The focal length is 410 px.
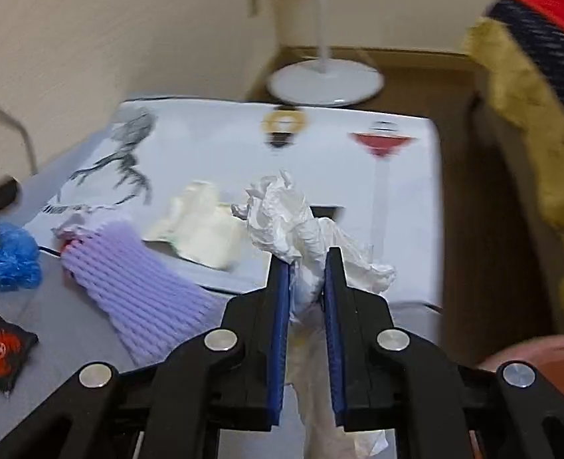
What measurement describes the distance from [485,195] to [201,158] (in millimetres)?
765

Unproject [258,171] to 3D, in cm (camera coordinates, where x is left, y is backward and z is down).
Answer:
(2.8, -48.8, -6.9)

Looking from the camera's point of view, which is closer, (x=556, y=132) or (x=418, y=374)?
(x=418, y=374)

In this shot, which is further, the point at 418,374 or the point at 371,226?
the point at 371,226

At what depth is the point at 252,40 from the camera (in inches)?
48.20

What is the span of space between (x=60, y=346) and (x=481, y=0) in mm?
1599

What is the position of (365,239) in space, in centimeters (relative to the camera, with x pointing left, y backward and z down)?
(-7.9, -38.5, 1.1)

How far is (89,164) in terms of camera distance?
0.54 m

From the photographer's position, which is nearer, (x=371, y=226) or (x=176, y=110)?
(x=371, y=226)

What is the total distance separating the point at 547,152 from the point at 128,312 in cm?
62.2

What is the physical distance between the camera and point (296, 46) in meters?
1.50

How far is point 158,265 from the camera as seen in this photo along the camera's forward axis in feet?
1.20

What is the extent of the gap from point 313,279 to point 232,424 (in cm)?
5.8

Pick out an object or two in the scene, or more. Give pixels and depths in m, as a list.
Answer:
- crumpled tissue [297,219]: 0.126 m

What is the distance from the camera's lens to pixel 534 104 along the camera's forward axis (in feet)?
1.98

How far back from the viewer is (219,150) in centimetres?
52.6

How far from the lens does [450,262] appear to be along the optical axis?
824 mm

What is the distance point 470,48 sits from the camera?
38.27 inches
